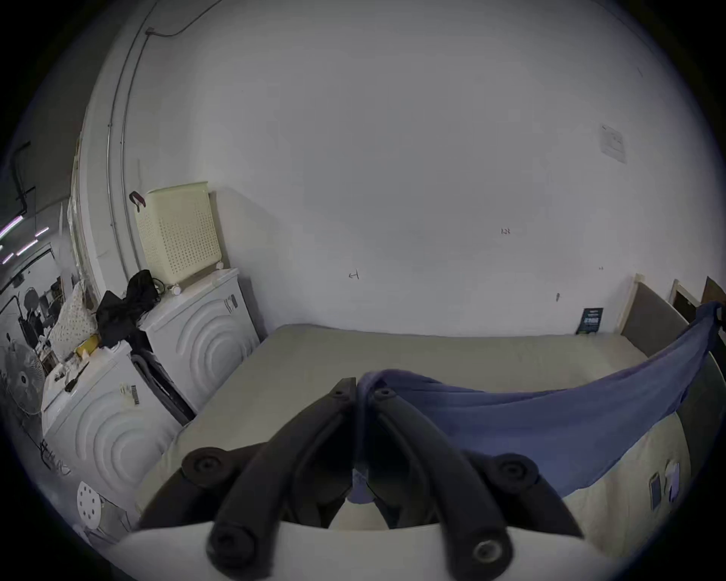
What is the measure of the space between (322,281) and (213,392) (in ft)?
2.46

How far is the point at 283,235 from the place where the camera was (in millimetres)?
944

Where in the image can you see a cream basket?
(176,232)

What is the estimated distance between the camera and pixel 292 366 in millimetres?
804

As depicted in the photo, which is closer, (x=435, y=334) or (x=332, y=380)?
(x=332, y=380)

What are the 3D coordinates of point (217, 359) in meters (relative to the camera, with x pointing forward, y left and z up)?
(0.818, 0.677, -0.316)

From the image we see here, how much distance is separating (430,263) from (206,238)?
110.0 cm

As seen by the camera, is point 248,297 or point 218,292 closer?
point 218,292

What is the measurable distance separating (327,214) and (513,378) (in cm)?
97.3

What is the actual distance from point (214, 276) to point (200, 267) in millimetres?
94

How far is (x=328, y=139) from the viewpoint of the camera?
709 mm

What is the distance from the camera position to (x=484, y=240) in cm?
74.2

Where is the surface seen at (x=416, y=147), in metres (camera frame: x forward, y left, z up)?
(0.658, -0.193, 0.528)

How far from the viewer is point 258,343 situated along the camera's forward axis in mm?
1124

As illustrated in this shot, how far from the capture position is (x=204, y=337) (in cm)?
75.9

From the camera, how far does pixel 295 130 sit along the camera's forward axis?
0.71m

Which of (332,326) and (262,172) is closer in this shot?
(262,172)

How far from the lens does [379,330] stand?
40.80 inches
